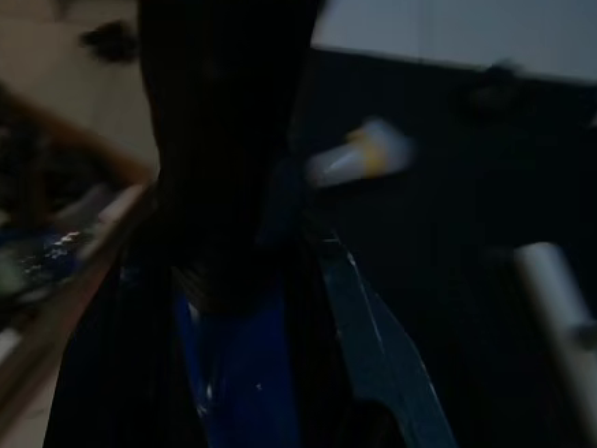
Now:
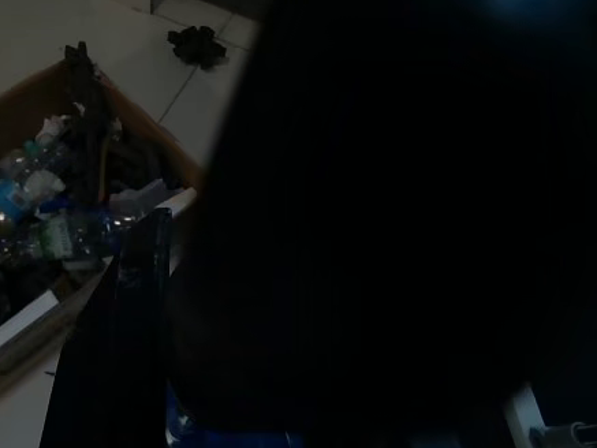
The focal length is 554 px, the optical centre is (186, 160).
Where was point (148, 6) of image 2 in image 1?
[54, 14]
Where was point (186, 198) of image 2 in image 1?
[129, 197]
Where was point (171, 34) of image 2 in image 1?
[83, 37]
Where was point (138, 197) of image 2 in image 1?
[80, 208]
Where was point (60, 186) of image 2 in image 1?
[0, 218]
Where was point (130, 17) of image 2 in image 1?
[40, 30]
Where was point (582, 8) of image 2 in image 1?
moved
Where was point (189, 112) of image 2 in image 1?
[121, 110]
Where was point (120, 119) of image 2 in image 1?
[49, 134]
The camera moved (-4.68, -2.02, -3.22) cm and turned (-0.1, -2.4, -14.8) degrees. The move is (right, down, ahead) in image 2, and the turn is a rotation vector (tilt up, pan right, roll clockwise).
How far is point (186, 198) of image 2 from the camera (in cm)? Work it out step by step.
In image 1: (129, 197)
Lens distortion: small
Without the rotation = (129, 197) rotated by (0.1, 2.4, 14.8) degrees = (145, 183)
Disparity in x = 145 - 186 = -41 px
Pixels from centre = 145 - 186 = -41 px
Depth = (focal length * move right - pixels from centre * move ahead) / disparity = (554 * (-4.68) - (-41) * (-3.22)) / (-41) = (-2592.72 - 132.02) / (-41) = -2724.74 / (-41) = 66.5 cm
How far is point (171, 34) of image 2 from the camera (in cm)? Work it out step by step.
In image 1: (83, 37)
Lens distortion: small
Without the rotation = (83, 37) rotated by (0.1, 2.4, 14.8) degrees = (141, 18)
Disparity in x = 141 - 171 = -30 px
Pixels from centre = 141 - 186 = -45 px
Depth = (focal length * move right - pixels from centre * move ahead) / disparity = (554 * (-4.68) - (-45) * (-3.22)) / (-30) = (-2592.72 - 144.9) / (-30) = -2737.62 / (-30) = 91.3 cm
